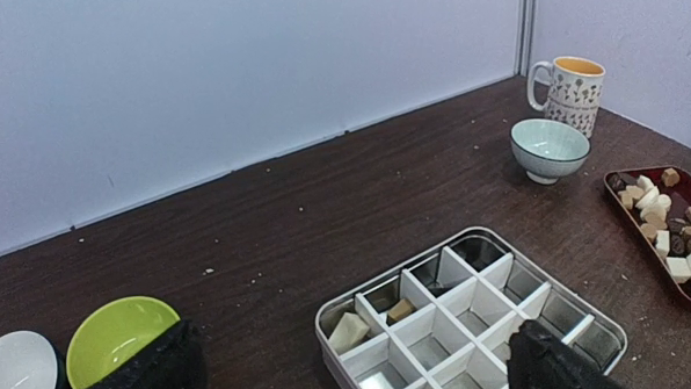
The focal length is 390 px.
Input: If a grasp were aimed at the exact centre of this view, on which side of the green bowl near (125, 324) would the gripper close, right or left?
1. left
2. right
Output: 2.
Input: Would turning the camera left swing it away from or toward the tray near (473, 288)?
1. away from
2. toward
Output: 1.
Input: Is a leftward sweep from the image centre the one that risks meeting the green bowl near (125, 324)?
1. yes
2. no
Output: 1.
